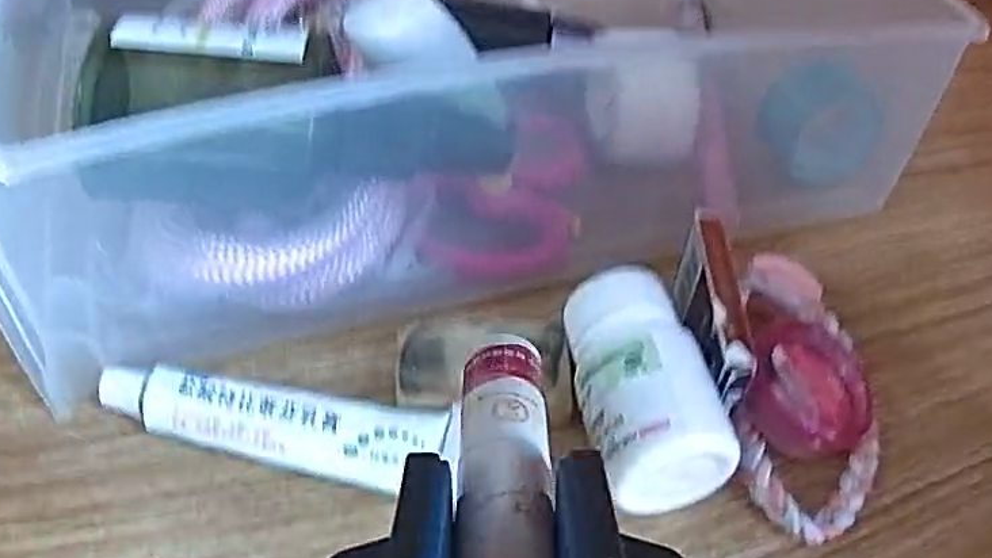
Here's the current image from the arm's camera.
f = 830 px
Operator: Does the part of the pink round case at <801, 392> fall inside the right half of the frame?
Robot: yes
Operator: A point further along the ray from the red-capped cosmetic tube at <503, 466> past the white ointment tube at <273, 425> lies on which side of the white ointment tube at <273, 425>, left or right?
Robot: left
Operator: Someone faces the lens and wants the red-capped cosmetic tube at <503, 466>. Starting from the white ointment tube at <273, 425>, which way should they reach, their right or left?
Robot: left
